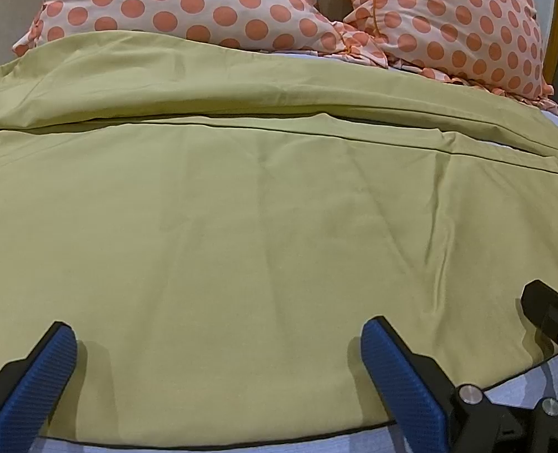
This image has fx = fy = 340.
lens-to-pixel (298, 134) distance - 22.3 centimetres
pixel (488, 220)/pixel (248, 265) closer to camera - Pixel (248, 265)
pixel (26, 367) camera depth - 6.8 centimetres
